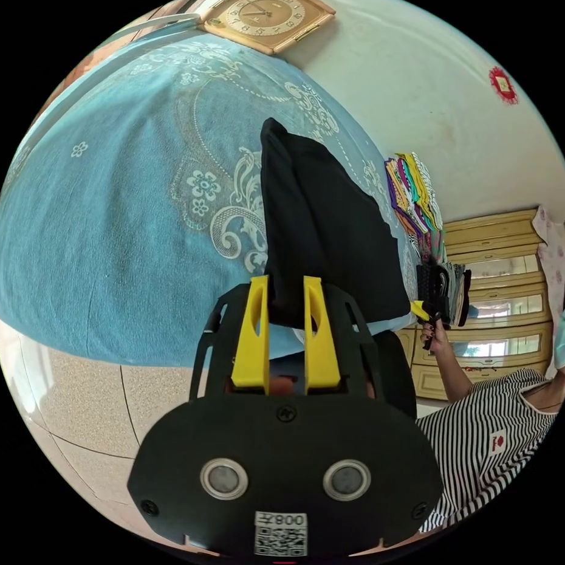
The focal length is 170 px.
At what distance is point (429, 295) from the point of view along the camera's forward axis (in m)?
1.028

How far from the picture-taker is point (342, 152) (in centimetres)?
49.5

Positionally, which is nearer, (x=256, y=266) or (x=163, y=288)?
(x=163, y=288)

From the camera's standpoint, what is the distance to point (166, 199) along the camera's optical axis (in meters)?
0.163

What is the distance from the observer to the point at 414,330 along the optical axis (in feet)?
5.867

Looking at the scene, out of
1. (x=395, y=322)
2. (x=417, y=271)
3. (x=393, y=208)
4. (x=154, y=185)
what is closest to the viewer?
(x=154, y=185)

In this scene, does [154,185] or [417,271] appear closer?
[154,185]

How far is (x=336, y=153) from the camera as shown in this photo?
46.1cm

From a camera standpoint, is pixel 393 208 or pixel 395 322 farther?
pixel 393 208

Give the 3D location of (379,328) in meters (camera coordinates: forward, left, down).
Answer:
(0.530, -0.341, 0.161)

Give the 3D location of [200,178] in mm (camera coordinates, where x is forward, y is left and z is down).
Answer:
(192, 112, -141)

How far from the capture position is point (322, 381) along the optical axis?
61 mm

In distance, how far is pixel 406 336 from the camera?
1.846 m

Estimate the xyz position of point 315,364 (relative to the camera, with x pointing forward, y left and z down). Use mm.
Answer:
(67, -14, 35)

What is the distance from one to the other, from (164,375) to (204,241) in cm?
82.9

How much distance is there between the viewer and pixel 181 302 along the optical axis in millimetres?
170

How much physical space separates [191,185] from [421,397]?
292.0 cm

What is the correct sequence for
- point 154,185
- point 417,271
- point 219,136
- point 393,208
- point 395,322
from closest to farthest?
point 154,185 < point 219,136 < point 395,322 < point 393,208 < point 417,271

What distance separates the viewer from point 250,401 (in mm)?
50

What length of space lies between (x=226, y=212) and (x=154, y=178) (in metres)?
0.109

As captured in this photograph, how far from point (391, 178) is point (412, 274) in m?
0.665

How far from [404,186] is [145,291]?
48.52 inches

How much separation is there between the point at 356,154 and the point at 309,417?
865 mm
